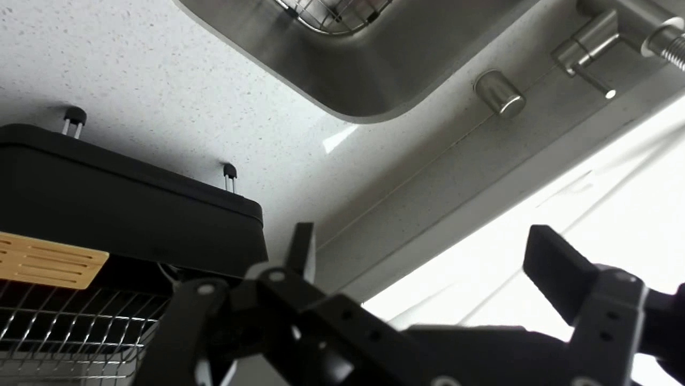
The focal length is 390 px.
**Question:** Report the point-to-point distance between the spot at pixel (93, 324) and the spot at pixel (399, 193). I need it in millimeters. Digits only.
**Answer:** 543

**Question:** Give me the range from the camera to the spot at pixel (93, 324). I need it in millimeters. Digits only.
**Answer:** 618

**Question:** How far does the camera sit from the spot at pixel (511, 279) (millimeters)? Digits only.
**Answer:** 665

**Question:** The spot at pixel (668, 148) and the spot at pixel (142, 128): distance (millimeters)? Digits only.
**Answer:** 682

**Question:** So how far away from us is the spot at pixel (459, 24) in this picture (millimeters)? Digits only.
**Answer:** 579

**Question:** Estimate depth: the spot at pixel (668, 148). I need it in millimeters. Digits only.
**Answer:** 523

**Question:** Quick check: how far is the spot at pixel (459, 24) from the spot at pixel (284, 69) (millimeters)? Digits only.
**Answer:** 270

